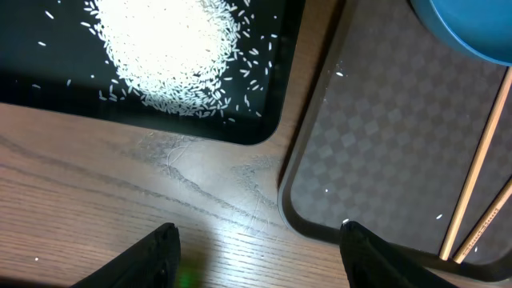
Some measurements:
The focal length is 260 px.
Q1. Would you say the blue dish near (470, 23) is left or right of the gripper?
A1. right

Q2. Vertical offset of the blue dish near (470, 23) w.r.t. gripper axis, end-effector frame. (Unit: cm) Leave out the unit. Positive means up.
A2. 6.8

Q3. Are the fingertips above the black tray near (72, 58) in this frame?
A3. no

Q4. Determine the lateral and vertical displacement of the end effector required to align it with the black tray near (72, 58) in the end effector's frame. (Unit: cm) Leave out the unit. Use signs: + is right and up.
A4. -15.7, 4.2

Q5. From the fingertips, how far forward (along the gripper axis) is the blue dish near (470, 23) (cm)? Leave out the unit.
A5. 18.9

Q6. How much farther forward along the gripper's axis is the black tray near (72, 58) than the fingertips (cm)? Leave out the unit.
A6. 15.7

